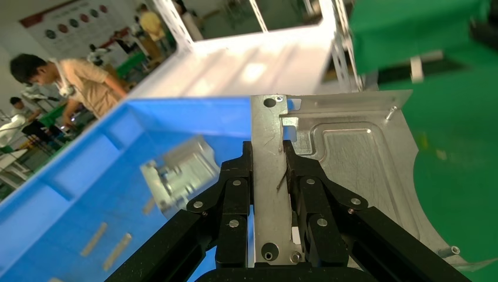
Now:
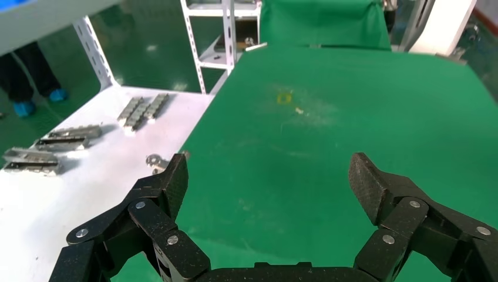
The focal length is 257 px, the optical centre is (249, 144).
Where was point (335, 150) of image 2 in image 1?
out of view
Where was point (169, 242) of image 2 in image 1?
on the gripper
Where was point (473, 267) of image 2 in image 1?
on the gripper
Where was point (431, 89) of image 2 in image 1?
out of view
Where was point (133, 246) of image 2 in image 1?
on the gripper
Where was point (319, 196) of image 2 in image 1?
out of view
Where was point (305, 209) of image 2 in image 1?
out of view
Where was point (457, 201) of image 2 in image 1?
out of view
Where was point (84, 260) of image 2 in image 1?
on the gripper
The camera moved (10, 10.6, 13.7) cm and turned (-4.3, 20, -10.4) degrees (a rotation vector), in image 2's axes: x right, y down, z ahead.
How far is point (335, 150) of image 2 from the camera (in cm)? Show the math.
In image 1: out of view, so can't triangulate
Depth by eye ≈ 46.4 cm
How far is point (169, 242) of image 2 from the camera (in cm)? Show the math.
In image 1: it moves with the camera, so can't triangulate
Depth by eye ≈ 8.6 cm
